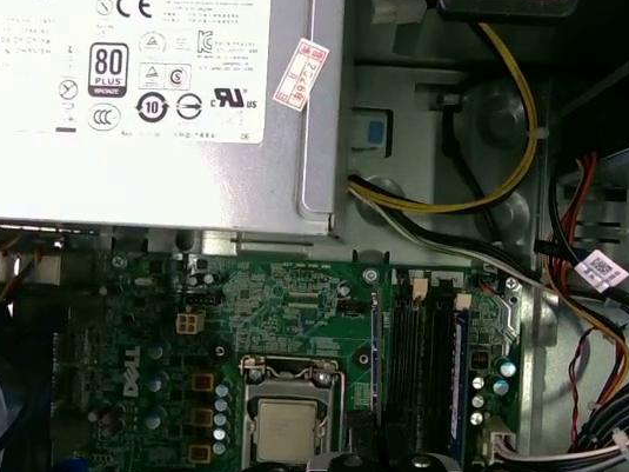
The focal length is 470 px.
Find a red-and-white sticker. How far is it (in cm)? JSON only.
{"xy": [302, 73], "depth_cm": 10.1}
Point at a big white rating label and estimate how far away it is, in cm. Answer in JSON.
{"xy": [115, 65], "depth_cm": 10.2}
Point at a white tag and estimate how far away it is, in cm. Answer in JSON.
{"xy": [601, 272], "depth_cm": 16.2}
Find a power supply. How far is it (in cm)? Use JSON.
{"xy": [309, 159], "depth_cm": 10.1}
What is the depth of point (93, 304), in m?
0.241
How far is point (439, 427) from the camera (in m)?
0.233
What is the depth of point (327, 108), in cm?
10.1
